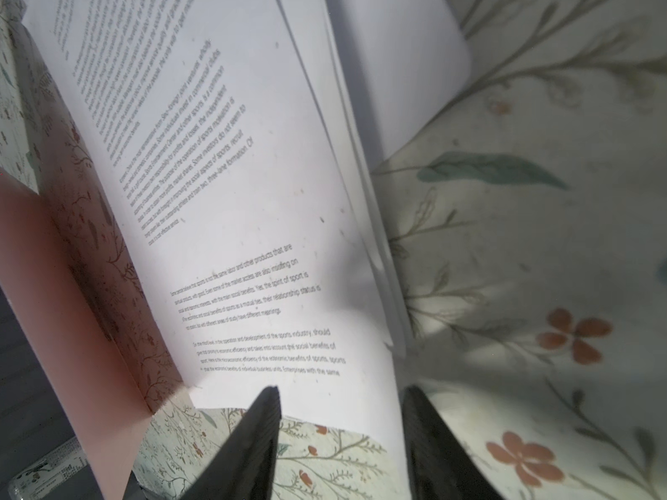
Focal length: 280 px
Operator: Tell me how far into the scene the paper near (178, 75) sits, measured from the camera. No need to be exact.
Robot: 123 mm
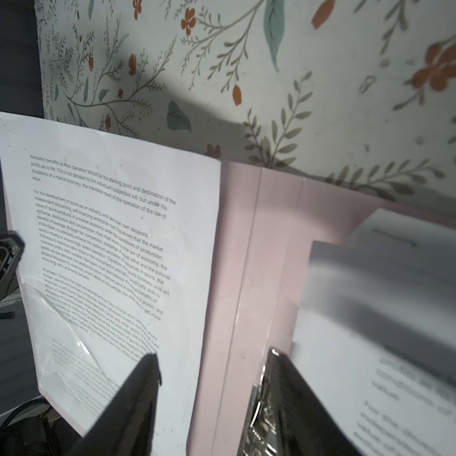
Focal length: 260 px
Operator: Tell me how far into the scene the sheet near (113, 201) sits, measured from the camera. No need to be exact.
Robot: 183 mm
